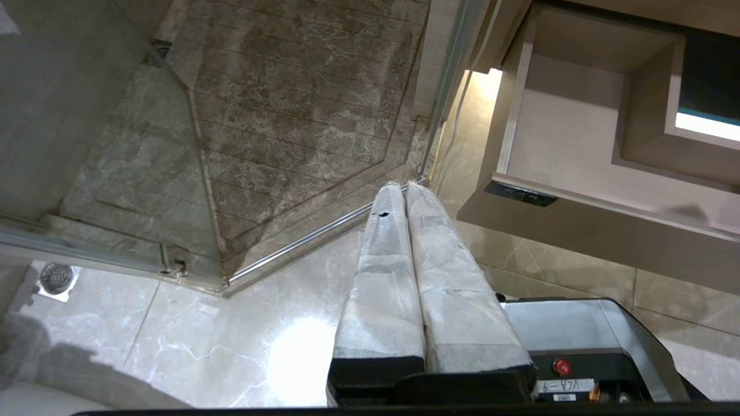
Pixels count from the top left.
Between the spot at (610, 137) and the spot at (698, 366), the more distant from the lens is the spot at (698, 366).
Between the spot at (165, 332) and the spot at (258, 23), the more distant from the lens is the spot at (258, 23).
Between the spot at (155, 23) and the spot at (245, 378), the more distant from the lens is the spot at (155, 23).
